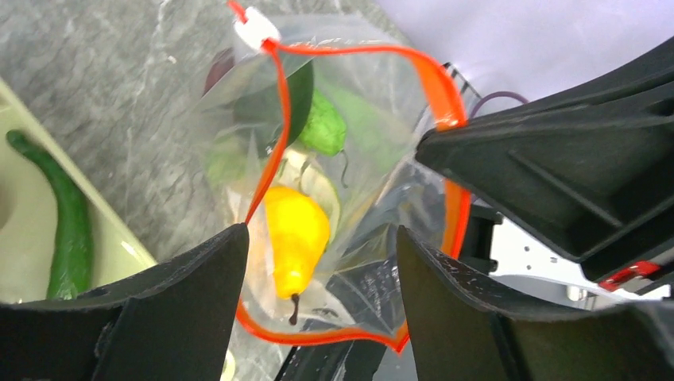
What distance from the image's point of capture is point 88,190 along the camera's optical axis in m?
0.235

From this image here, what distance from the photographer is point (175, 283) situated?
0.269ft

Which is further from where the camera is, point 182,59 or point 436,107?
point 182,59

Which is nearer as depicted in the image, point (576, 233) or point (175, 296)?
point (175, 296)

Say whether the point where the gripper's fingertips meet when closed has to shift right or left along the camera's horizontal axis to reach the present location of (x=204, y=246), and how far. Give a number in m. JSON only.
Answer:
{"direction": "left", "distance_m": 0.037}

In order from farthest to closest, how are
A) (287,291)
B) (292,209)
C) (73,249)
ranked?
(73,249) → (292,209) → (287,291)

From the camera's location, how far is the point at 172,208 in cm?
33.5

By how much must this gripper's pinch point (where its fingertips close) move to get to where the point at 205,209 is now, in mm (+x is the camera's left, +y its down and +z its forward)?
(127, 0, 200)

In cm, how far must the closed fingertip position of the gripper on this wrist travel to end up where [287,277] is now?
7.6

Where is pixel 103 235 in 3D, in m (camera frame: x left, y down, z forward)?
(0.207, 0.038, 0.302)

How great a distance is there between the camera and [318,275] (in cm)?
23.8

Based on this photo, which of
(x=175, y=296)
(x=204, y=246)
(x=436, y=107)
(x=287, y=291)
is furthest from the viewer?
(x=287, y=291)

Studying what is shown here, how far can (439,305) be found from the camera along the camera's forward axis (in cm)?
8.8

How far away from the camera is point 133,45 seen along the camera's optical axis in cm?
32.9

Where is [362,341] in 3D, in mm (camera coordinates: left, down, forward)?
(-33, 185, 424)

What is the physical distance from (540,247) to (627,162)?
9.49 inches

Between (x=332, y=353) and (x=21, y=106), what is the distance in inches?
14.41

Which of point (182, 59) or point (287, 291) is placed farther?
point (182, 59)

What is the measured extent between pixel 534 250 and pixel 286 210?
252 mm

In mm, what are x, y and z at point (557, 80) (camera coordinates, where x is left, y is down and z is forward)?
(-305, -155, 468)

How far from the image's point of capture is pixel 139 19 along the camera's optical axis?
0.332m

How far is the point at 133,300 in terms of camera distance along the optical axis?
6.7 cm

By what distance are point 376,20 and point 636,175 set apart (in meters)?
0.430

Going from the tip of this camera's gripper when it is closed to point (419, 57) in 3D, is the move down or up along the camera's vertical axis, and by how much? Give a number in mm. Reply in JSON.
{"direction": "up", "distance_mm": 72}

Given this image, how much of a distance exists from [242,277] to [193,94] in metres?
0.277

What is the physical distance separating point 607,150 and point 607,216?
25 mm

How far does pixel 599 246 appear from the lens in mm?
134
